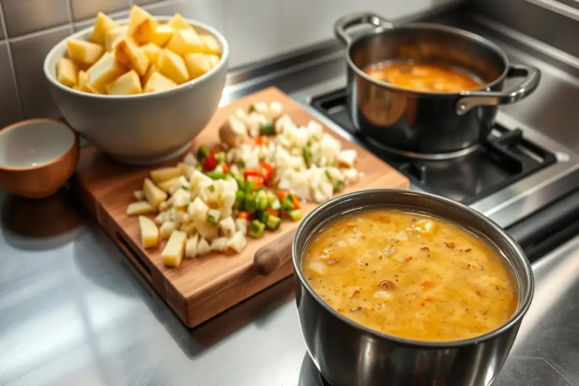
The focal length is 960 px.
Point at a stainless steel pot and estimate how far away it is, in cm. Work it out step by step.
Location: (419, 108)
Edge pixels: (348, 72), (528, 94)
Size in pixels = √((528 - 348)² + (94 - 72)²) = 181 px
True size ≈ 23.8 cm
Depth = focal length × true size / size in pixels = 960 × 23.8 / 181 = 126.2 cm
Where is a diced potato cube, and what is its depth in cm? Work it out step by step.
Location: (104, 72)
Edge pixels: (90, 87), (116, 60)
Size in pixels = √((116 - 90)² + (87 - 60)²) = 37 px
True size ≈ 4.4 cm
Depth = focal length × true size / size in pixels = 960 × 4.4 / 37 = 114.2 cm
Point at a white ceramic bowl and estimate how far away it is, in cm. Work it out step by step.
Location: (141, 112)
Edge pixels: (63, 113), (217, 103)
Size in pixels = √((217 - 63)² + (113 - 103)²) = 154 px
True size ≈ 18.5 cm
Depth = focal length × true size / size in pixels = 960 × 18.5 / 154 = 115.3 cm
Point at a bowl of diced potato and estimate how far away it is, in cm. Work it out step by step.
Location: (139, 83)
Edge pixels: (51, 91), (224, 75)
Size in pixels = √((224 - 51)² + (91 - 75)²) = 174 px
True size ≈ 20.9 cm
Depth = focal length × true size / size in pixels = 960 × 20.9 / 174 = 115.3 cm
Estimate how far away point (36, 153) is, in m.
1.19
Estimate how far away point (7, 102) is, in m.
1.24
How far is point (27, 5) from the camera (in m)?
1.19
